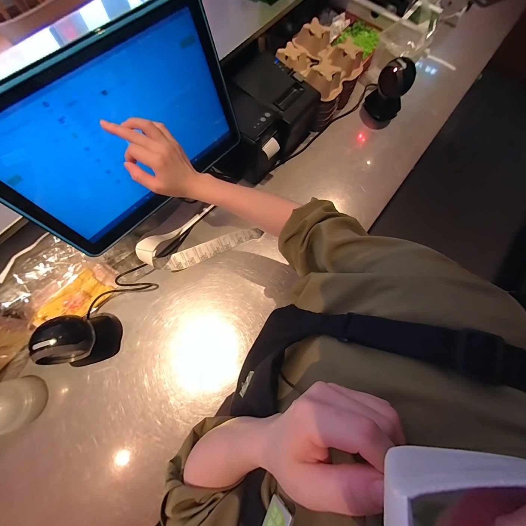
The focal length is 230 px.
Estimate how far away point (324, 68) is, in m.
0.594
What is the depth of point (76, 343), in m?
0.411
